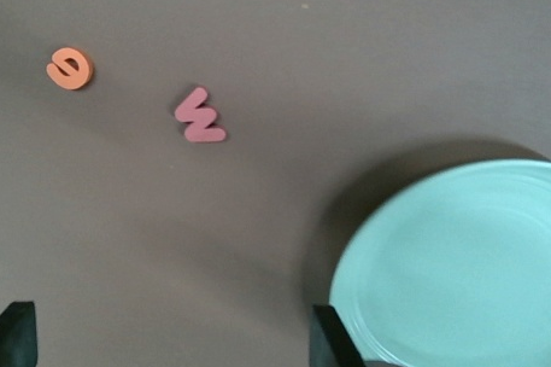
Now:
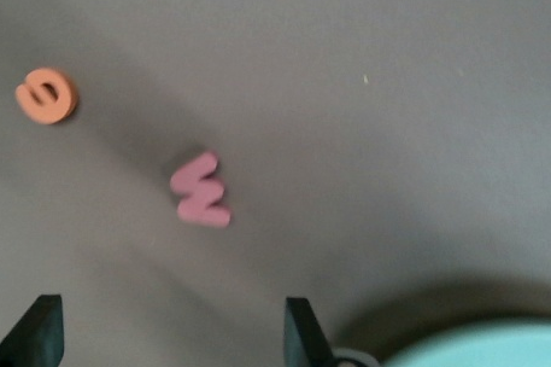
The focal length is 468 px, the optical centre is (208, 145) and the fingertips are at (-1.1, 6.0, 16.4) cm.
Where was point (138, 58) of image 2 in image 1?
[132, 26]
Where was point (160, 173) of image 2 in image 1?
[167, 111]
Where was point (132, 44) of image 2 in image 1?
[125, 16]
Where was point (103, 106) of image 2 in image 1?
[113, 69]
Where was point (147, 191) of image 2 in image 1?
[158, 126]
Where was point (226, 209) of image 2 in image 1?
[221, 127]
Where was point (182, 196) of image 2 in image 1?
[185, 124]
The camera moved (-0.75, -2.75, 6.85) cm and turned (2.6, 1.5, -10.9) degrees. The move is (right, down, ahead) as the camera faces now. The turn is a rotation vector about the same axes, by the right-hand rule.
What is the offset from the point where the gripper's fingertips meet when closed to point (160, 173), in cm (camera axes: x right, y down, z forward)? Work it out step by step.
Match in image 1: (167, 111)
Lens distortion: small
With the camera's turn undone = (167, 111) rotated by (-2.6, -1.5, 10.9) degrees = (160, 124)
Disparity in y = 124 − 173 = -49 px
Pixels from centre = 124 − 145 = -21 px
Depth = (focal length × move down − pixels from centre × move ahead) ÷ disparity = (468 × (-2.75) − (-21) × 6.85) ÷ (-49) = (-1287 − (-143.85)) ÷ (-49) = -1143.15 ÷ (-49) = 23.3 cm
Right of the camera = (x − centre x) × depth ÷ focal length = (160 − 208) × 23.3 ÷ 468 = -2.4 cm
Down from the camera = (y − centre y) × depth ÷ focal length = (173 − 145) × 23.3 ÷ 468 = 1.4 cm
From the fingertips = (right, down, depth) − fingertips = (-2.4, 1.4, 23.3) − (-1.1, 6.0, 16.4) = (-1.3, -4.6, 6.9) cm
Is that point where the fingertips would close? no
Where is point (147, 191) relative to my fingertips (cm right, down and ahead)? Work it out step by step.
Match in image 1: (158, 126)
Lens distortion: small
With the camera's turn undone = (158, 126) rotated by (-2.6, -1.5, 10.9) degrees = (148, 137)
Disparity in y = 137 − 191 = -54 px
Pixels from centre = 137 − 145 = -8 px
Depth = (focal length × move down − pixels from centre × move ahead) ÷ disparity = (468 × (-2.75) − (-8) × 6.85) ÷ (-54) = (-1287 − (-54.8)) ÷ (-54) = -1232.2 ÷ (-54) = 22.8 cm
Right of the camera = (x − centre x) × depth ÷ focal length = (147 − 208) × 22.8 ÷ 468 = -3.0 cm
Down from the camera = (y − centre y) × depth ÷ focal length = (191 − 145) × 22.8 ÷ 468 = 2.2 cm
From the fingertips = (right, down, depth) − fingertips = (-3.0, 2.2, 22.8) − (-1.1, 6.0, 16.4) = (-1.9, -3.8, 6.4) cm
Is that point where the fingertips would close? no
